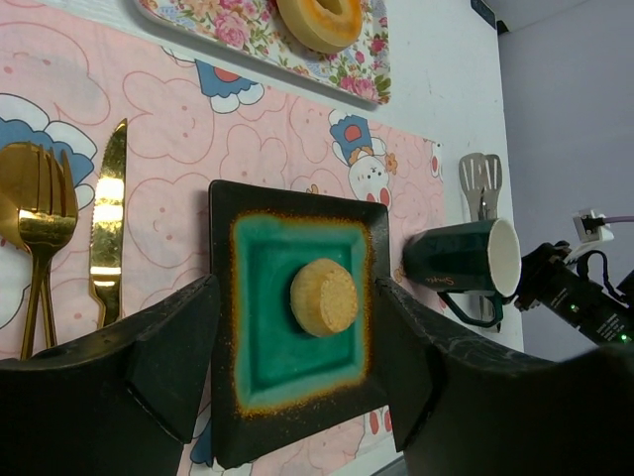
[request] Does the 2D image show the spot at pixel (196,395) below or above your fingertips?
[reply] Below.
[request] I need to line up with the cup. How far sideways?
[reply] 7 inches to the right.
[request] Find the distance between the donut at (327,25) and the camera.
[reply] 14 inches.
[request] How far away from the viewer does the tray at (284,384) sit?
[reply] 13 inches.
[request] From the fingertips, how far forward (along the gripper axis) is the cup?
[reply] 6 inches.
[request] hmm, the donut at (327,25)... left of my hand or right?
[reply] Right.
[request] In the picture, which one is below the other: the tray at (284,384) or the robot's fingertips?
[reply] The tray at (284,384).
